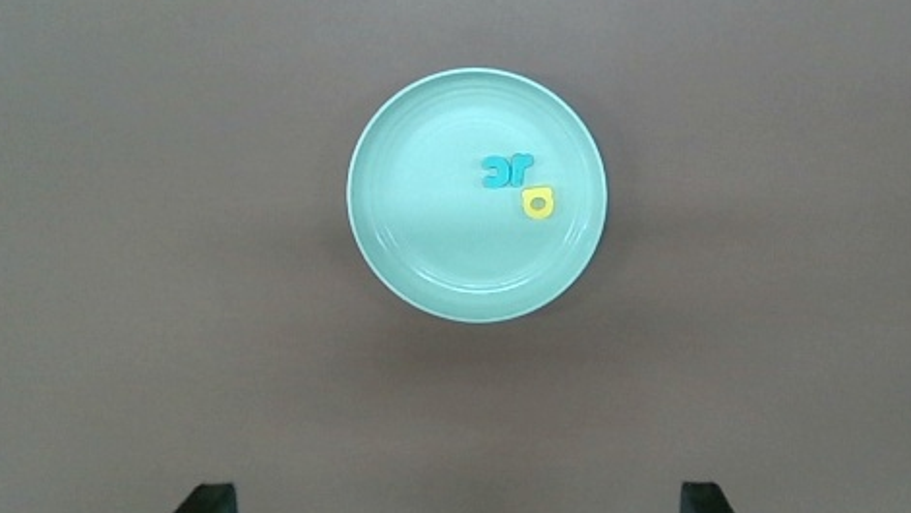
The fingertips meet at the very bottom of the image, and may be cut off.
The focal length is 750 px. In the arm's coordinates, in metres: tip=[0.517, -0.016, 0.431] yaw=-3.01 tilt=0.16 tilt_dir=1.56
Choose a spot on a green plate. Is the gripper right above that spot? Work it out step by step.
Green plate: pixel (397, 250)
Spot straight below the gripper: (507, 158)
Error right in the picture ≈ -0.089 m
Error up in the picture ≈ -0.072 m
Picture right, in the arm's axes = (cos(yaw), sin(yaw)) = (cos(-3.01), sin(-3.01)) = (-0.991, -0.131)
Picture up, in the arm's axes = (-sin(yaw), cos(yaw)) = (0.131, -0.991)
Move = error right · picture right + error up · picture up = -0.089 · (-0.991, -0.131) + (-0.072) · (0.131, -0.991) = (0.079, 0.083) m
Target = tip + move = (0.517, -0.016) + (0.079, 0.083) = (0.596, 0.067) m
Length of the move = √(0.079² + 0.083²) = 0.115 m
Lined up (within 0.02 m)? 0.115 ≥ 0.02, so no
